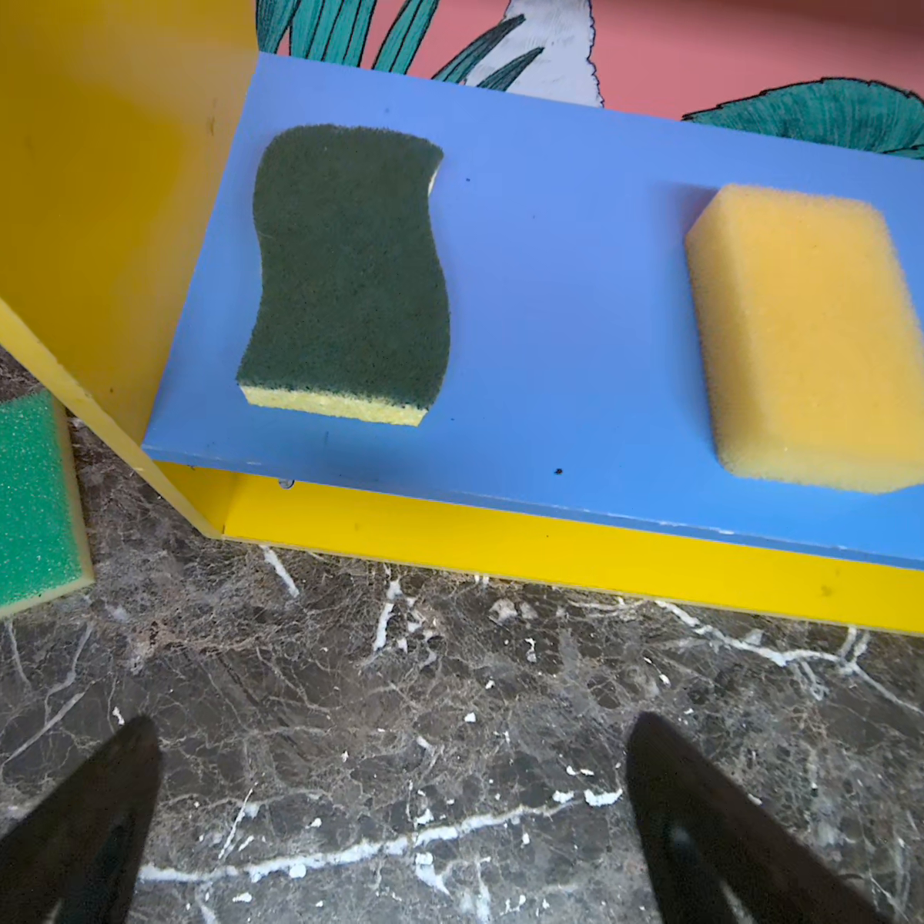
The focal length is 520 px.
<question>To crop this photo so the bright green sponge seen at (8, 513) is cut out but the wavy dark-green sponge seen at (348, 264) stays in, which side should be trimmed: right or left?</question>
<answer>Left</answer>
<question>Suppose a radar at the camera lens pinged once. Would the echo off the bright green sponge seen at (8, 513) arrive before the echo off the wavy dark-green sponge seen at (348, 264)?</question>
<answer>No</answer>
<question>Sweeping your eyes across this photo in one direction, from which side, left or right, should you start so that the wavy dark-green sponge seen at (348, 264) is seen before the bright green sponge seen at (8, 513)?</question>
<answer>Right</answer>
